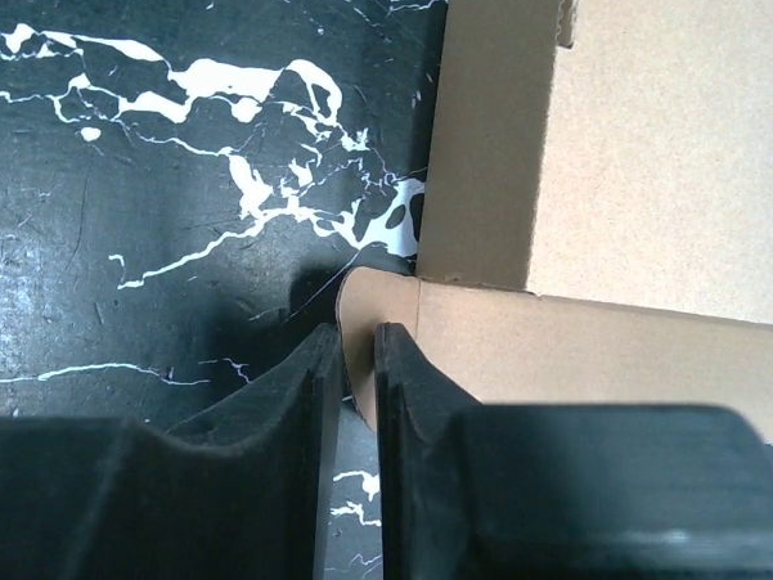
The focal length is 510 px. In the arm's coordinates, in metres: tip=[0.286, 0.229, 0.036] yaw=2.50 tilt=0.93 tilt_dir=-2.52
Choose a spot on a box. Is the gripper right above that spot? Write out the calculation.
Box: pixel (628, 181)
Going straight down, the gripper lands at: (343, 328)
Offset right in the picture ≈ 0.059 m
Offset up in the picture ≈ 0.041 m
Picture right, in the arm's axes = (cos(yaw), sin(yaw)) = (cos(2.50), sin(2.50)) = (-0.801, 0.598)
Picture up, in the arm's axes = (-sin(yaw), cos(yaw)) = (-0.598, -0.801)
Move = offset right · picture right + offset up · picture up = 0.059 · (-0.801, 0.598) + 0.041 · (-0.598, -0.801) = (-0.072, 0.002) m
Target = tip + move = (0.286, 0.229) + (-0.072, 0.002) = (0.214, 0.231) m
Distance to move = √((-0.072)² + 0.002²) = 0.072 m
Lined up (within 0.02 m)? 0.072 ≥ 0.02, so no
